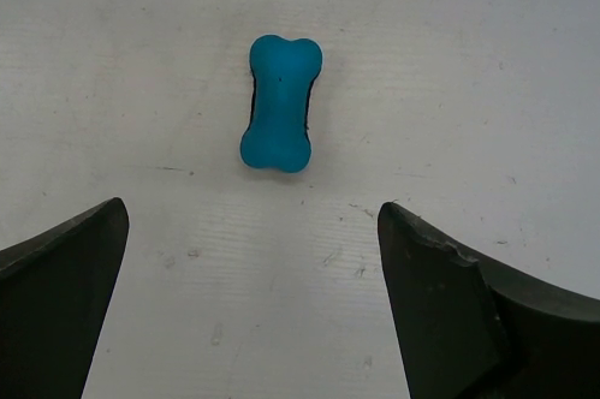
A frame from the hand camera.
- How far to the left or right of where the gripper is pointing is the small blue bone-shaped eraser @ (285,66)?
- Roughly 1.3cm to the right for the small blue bone-shaped eraser @ (285,66).
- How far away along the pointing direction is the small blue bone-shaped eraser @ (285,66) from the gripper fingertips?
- Roughly 11.5cm.
